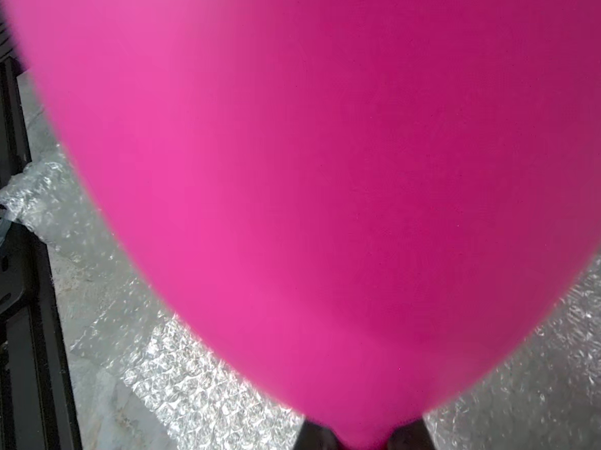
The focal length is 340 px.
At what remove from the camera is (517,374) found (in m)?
0.18

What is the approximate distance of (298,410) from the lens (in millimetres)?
84

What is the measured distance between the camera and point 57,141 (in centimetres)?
39.8

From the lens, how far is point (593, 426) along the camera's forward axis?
0.514 feet

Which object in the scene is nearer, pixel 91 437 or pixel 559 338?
pixel 559 338

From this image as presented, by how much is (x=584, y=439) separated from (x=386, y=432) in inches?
6.13

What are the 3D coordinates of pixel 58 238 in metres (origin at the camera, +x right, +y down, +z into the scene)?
(-0.132, 0.006, 0.216)

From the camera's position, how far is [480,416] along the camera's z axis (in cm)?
17.6

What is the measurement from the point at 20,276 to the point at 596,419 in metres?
0.41

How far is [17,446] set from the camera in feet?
0.88

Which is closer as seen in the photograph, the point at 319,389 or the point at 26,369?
the point at 319,389

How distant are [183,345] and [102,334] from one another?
2.79 inches

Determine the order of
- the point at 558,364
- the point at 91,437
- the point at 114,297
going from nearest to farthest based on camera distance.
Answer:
the point at 558,364, the point at 91,437, the point at 114,297

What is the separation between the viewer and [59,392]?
0.27m

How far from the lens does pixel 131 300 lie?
0.28 metres

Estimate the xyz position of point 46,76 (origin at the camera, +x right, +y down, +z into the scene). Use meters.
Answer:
(-0.049, -0.027, 0.074)

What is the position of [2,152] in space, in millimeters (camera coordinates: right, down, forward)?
(-316, -75, 422)

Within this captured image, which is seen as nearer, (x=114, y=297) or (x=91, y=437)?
(x=91, y=437)

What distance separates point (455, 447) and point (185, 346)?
176 millimetres

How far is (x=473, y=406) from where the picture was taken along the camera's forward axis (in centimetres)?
17.9

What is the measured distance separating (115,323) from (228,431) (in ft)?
0.39

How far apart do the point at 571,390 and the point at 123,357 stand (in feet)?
0.91

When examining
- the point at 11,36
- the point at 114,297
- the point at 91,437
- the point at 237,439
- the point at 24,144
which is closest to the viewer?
the point at 237,439
